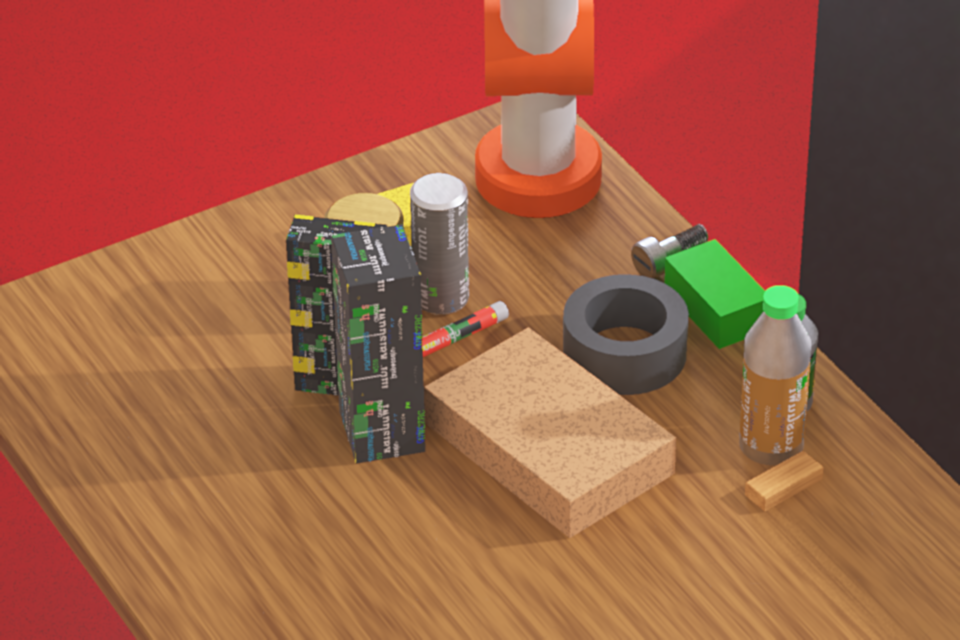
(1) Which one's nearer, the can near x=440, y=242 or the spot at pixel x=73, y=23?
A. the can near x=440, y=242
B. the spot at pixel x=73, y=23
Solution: A.
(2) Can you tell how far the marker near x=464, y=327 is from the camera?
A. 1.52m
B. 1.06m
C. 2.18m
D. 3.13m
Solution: D.
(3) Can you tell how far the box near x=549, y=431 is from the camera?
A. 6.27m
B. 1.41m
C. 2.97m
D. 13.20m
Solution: C.
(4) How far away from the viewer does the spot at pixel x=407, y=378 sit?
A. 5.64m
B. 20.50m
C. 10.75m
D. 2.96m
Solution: D.
